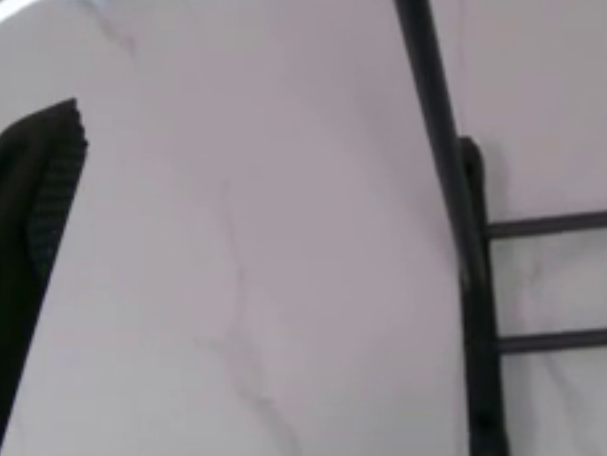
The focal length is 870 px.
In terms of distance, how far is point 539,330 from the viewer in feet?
3.070

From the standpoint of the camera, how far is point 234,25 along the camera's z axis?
1.332 m

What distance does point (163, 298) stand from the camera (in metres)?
1.099

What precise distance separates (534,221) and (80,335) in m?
0.571

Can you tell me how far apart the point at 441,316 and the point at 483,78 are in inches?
13.89

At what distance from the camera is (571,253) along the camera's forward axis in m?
0.971

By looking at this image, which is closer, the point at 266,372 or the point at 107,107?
the point at 266,372

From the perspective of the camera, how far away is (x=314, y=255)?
107.1 centimetres

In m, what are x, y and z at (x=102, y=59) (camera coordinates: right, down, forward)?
(-0.317, -0.268, 1.365)

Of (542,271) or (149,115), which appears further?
(149,115)

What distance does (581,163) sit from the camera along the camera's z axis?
3.388 ft

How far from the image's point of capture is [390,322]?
994mm

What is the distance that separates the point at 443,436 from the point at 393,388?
0.249 ft

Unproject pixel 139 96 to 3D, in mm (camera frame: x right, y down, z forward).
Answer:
(-245, -199, 1299)

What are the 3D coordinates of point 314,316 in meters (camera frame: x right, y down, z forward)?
(0.015, 0.102, 1.026)

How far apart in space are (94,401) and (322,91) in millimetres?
506

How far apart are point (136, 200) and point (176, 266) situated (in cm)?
13.4

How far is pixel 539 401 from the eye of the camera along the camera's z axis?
2.941 ft

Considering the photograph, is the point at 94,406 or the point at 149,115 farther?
the point at 149,115

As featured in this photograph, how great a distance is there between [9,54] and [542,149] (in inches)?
34.94

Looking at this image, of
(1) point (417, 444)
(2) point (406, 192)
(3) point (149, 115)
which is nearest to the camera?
(1) point (417, 444)

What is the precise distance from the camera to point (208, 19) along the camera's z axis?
1.349 metres

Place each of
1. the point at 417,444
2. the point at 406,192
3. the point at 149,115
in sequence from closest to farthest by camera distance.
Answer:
the point at 417,444
the point at 406,192
the point at 149,115
